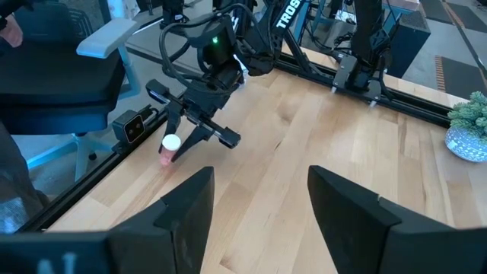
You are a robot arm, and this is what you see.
**How far am I from the bottle at (169,148), measured at the fingertips?**
The bottle at (169,148) is 0.311 m away.

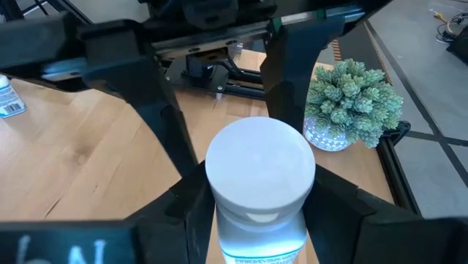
**How far am I from the cap, measured at the fingertips?**
The cap is 0.028 m away.

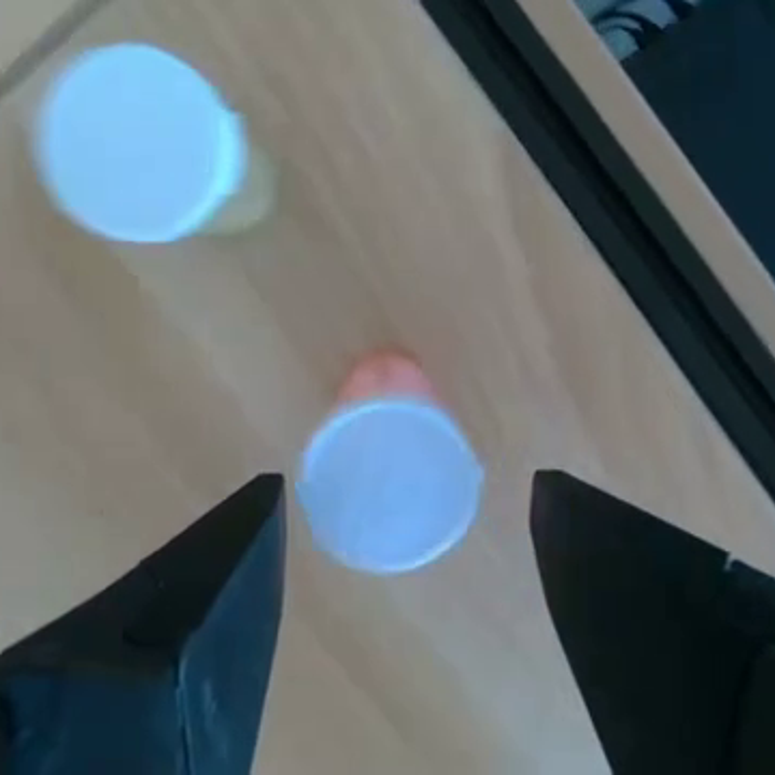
**How far am I from the pink bottle, measured at the fingertips?**
The pink bottle is 0.011 m away.

